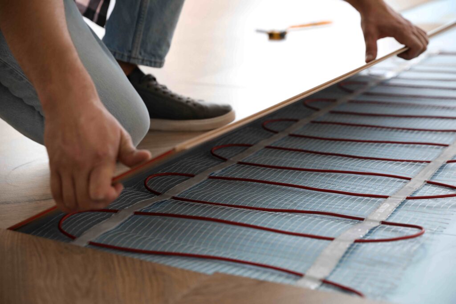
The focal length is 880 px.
The white sneaker sole lies at roughly 1.85 metres from the camera.
In this image, the depth of the dark gray sneaker is roughly 1.84 metres.
As the crow flies, the white sneaker sole @ (192,124) to the point at (326,231) is 0.49 metres.
Relative to the point at (17,28), the point at (290,118) is further back by 0.75 metres.
The camera depth at the point at (129,2) is 1.78 metres.
By my estimate, the point at (326,231) is 1.46 metres from the camera.
The distance separating the point at (129,2) and the dark gray sneaker @ (177,107) is roughly 0.24 metres.
